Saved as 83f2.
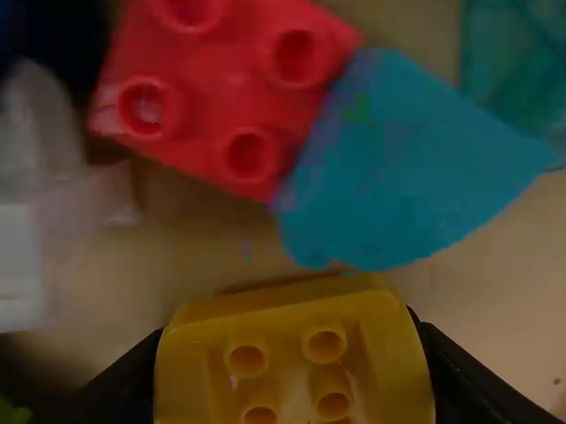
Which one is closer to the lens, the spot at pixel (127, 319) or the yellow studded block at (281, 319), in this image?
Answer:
The yellow studded block at (281, 319), by the look of it.
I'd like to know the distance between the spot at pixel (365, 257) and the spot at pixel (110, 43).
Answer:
Looks like 65 millimeters.
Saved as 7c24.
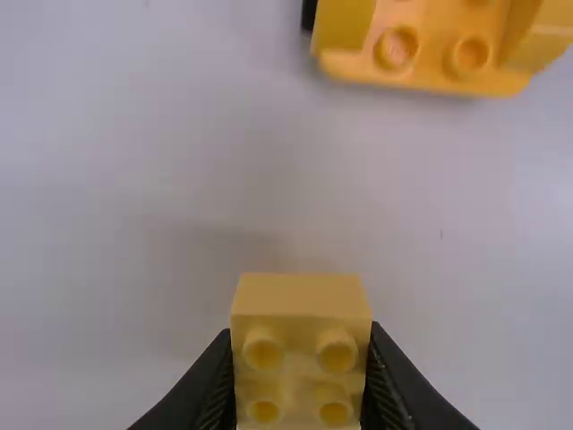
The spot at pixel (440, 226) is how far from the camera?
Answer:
Close to 115 millimeters.
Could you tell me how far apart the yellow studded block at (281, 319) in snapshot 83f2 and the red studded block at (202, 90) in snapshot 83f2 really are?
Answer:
They're about 48 millimeters apart.
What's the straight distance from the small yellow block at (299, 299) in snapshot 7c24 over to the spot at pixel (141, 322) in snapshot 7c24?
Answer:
I get 70 millimeters.
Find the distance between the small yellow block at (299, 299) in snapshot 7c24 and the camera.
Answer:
The depth is 83 millimeters.
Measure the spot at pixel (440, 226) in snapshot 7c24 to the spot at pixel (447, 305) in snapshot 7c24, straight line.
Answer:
Roughly 30 millimeters in a straight line.
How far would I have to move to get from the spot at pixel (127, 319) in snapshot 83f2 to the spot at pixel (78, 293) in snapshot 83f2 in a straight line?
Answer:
Close to 14 millimeters.
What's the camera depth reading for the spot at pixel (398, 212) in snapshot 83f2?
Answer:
62 millimeters, roughly.
